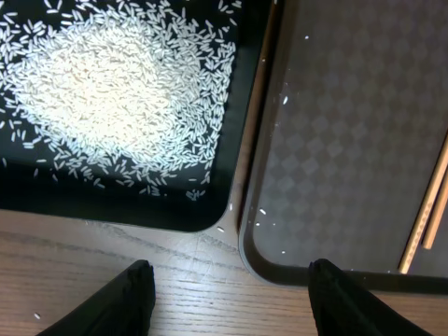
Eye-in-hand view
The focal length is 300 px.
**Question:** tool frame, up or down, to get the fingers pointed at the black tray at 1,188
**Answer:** Move the gripper down.

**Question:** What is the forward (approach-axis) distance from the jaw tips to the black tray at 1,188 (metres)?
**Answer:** 0.112 metres ahead.

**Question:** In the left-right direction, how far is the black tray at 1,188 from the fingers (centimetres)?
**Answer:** Should be 15.9 centimetres left.

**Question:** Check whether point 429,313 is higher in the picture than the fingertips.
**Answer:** No.

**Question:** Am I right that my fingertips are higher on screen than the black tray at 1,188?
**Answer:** No.

